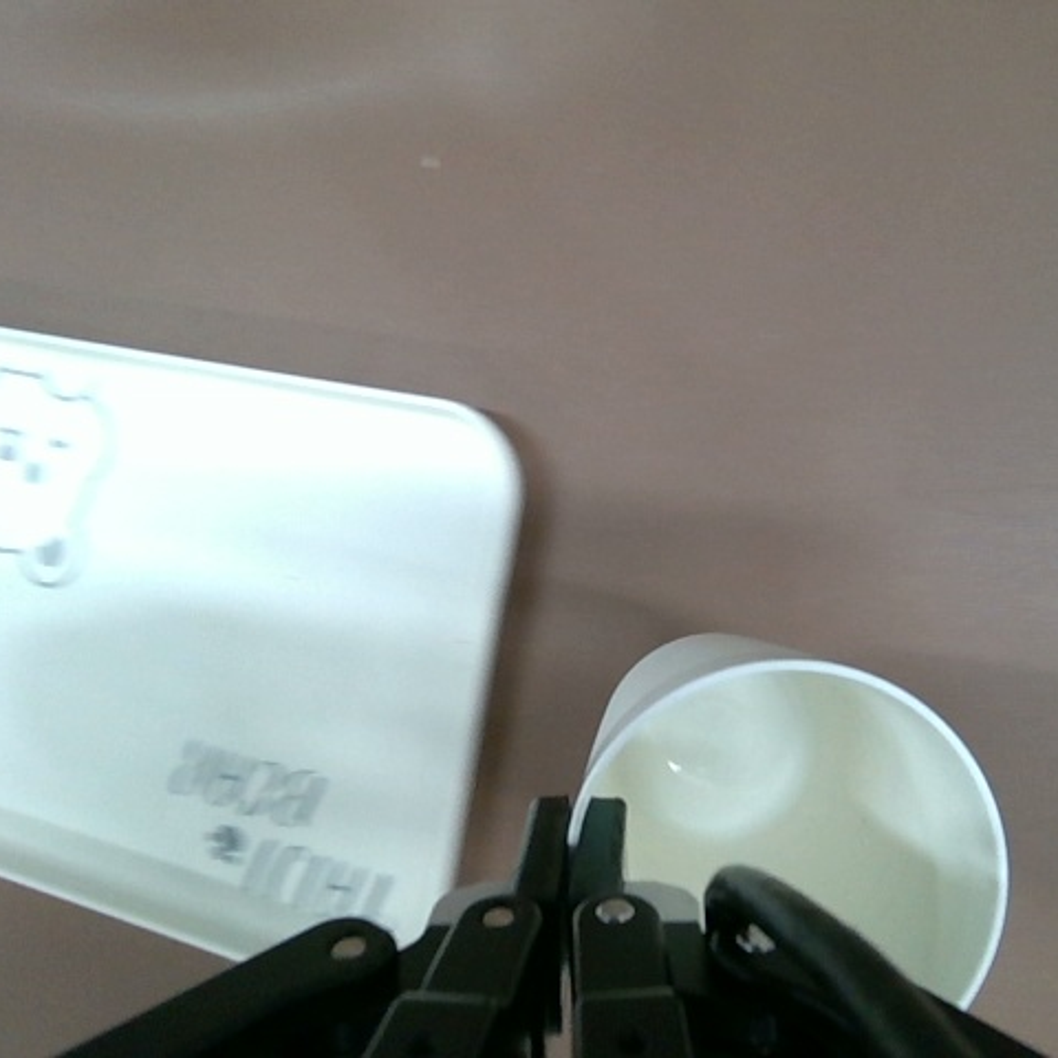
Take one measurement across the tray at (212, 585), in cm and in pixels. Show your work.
True size ≈ 22.4 cm
Opposite edges: (137, 921), (228, 367)
Size in pixels = √((228 − 137)² + (921 − 367)²) = 561 px
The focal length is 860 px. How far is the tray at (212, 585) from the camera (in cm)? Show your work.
Distance = focal length × true size / size in pixels = 860 × 22.4 / 561 = 34.3 cm
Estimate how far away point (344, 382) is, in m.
0.326
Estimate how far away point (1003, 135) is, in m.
0.272
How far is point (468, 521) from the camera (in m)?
0.307
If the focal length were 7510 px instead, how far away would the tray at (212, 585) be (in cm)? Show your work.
Distance = focal length × true size / size in pixels = 7510 × 22.4 / 561 = 299.9 cm
